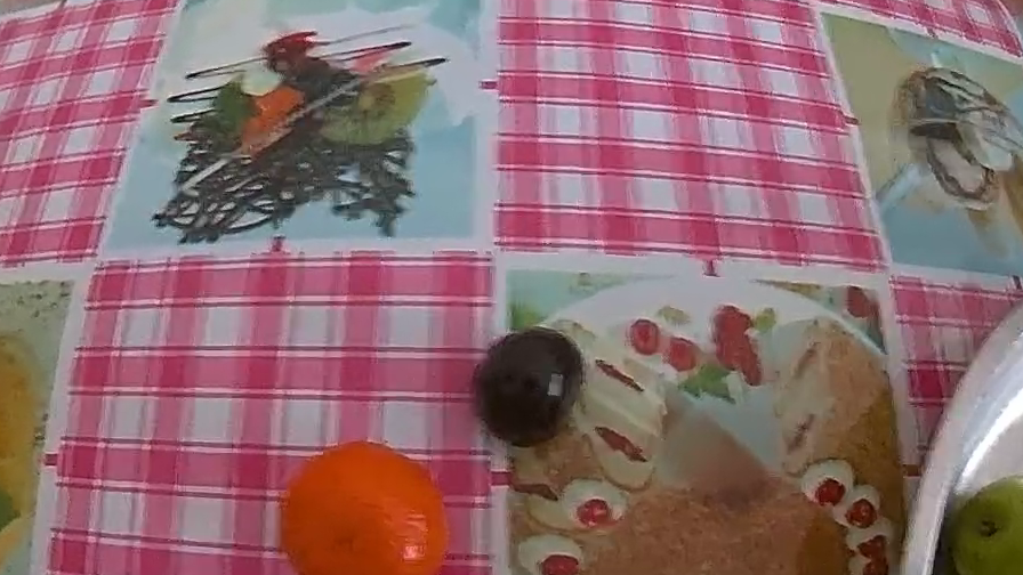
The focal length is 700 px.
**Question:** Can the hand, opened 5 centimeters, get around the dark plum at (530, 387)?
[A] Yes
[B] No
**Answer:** [A]

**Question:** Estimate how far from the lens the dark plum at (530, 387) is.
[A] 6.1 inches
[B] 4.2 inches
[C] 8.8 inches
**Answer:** [A]

